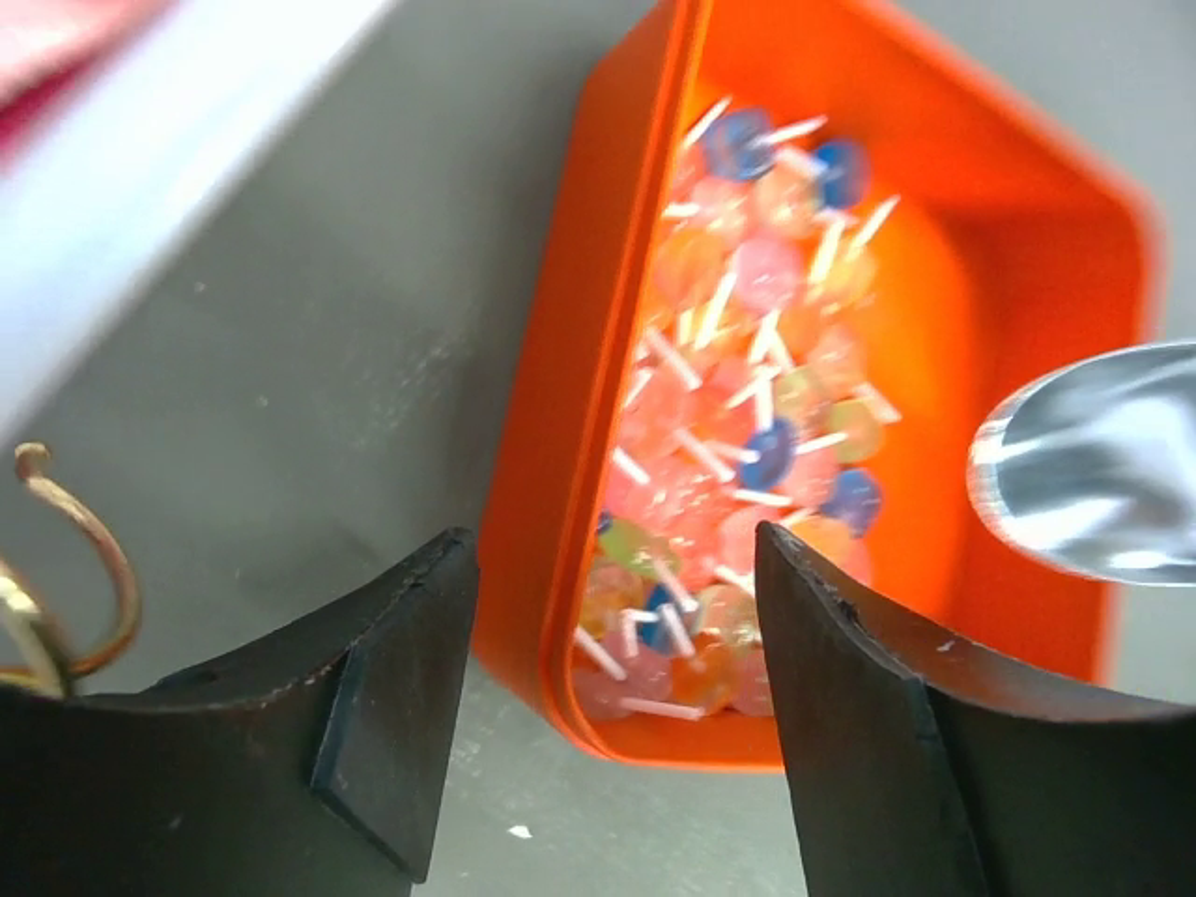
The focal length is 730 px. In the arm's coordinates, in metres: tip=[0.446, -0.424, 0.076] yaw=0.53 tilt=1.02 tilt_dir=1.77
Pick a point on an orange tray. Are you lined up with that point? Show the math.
Orange tray: at (1015, 251)
Going straight down, the gripper lands at: (522, 533)
Offset right in the image ≈ 0.190 m
Offset up in the image ≈ 0.102 m
Image right, in the arm's axes = (cos(yaw), sin(yaw)) = (cos(0.53), sin(0.53)) = (0.863, 0.506)
Image up, in the arm's axes = (-sin(yaw), cos(yaw)) = (-0.506, 0.863)
Move = offset right × image right + offset up × image up = 0.190 × (0.863, 0.506) + 0.102 × (-0.506, 0.863) = (0.112, 0.184) m
Target = tip + move = (0.446, -0.424) + (0.112, 0.184) = (0.558, -0.240) m
Distance to move = √(0.112² + 0.184²) = 0.215 m
Lined up (within 0.02 m)? 0.215 ≥ 0.02, so no
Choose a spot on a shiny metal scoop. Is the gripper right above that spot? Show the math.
Shiny metal scoop: at (1081, 471)
Going straight down, the gripper lands at: (522, 533)
Offset right in the image ≈ 0.093 m
Offset up in the image ≈ 0.015 m
Image right, in the arm's axes = (cos(yaw), sin(yaw)) = (cos(0.53), sin(0.53)) = (0.863, 0.506)
Image up, in the arm's axes = (-sin(yaw), cos(yaw)) = (-0.506, 0.863)
Move = offset right × image right + offset up × image up = 0.093 × (0.863, 0.506) + 0.015 × (-0.506, 0.863) = (0.073, 0.060) m
Target = tip + move = (0.446, -0.424) + (0.073, 0.060) = (0.519, -0.364) m
Distance to move = √(0.073² + 0.060²) = 0.094 m
Lined up (within 0.02 m)? 0.094 ≥ 0.02, so no
